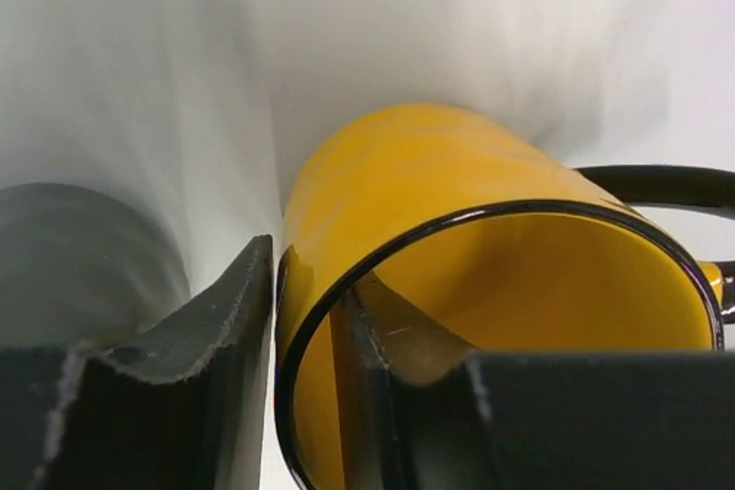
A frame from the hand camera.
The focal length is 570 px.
Input: Do I correct left or right to get aligned with the cup at pixel (x=521, y=250)?
Output: right
Input: How far does the TCP still need to travel forward to reach the level of the cup at pixel (x=521, y=250) in cm? Roughly is fine.
Output: 1
